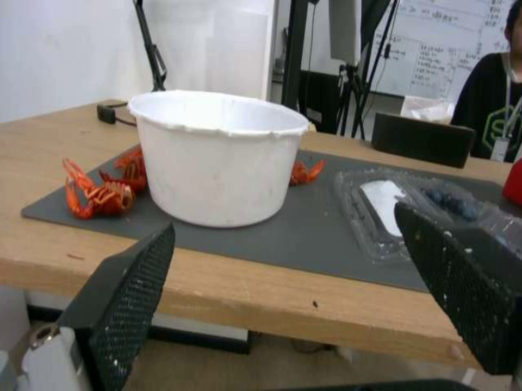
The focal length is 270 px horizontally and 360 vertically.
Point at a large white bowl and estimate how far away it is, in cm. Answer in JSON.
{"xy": [220, 151], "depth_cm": 26.2}
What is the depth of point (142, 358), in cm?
103.4
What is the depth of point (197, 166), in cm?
27.0
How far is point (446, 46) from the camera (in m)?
2.331
